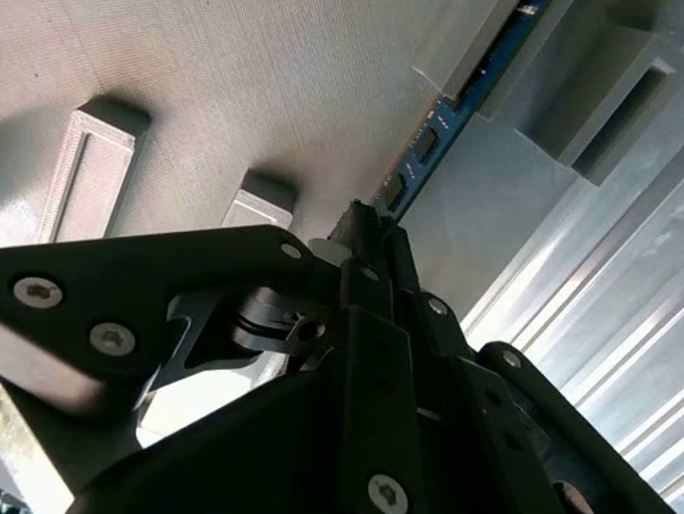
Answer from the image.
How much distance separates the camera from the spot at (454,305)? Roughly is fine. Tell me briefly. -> Along the camera's viewing axis, the spot at (454,305) is 19cm out.
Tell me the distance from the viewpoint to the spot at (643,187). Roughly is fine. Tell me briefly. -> Looking through the camera, the spot at (643,187) is about 17cm away.
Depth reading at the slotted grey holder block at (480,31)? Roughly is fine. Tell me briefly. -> The z-distance from the camera to the slotted grey holder block at (480,31) is 12cm.
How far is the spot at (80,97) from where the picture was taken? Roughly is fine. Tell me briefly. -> Relative to the camera, the spot at (80,97) sits at a depth of 15cm.
